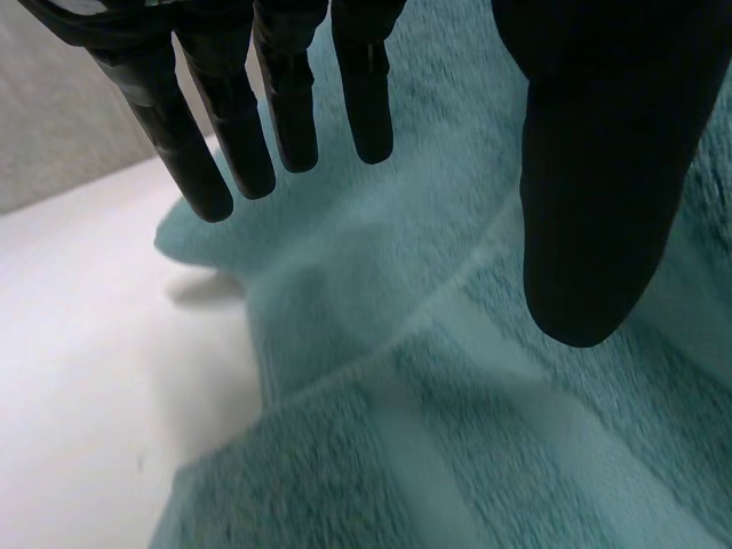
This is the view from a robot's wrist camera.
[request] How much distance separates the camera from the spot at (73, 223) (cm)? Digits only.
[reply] 48.9
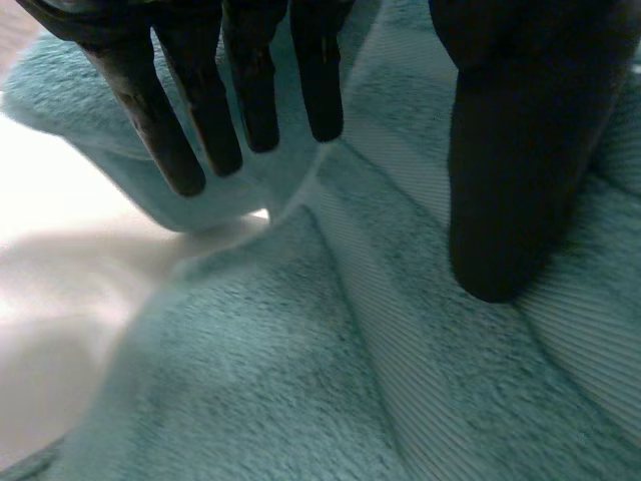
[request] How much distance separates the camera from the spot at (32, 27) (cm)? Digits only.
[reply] 53.6
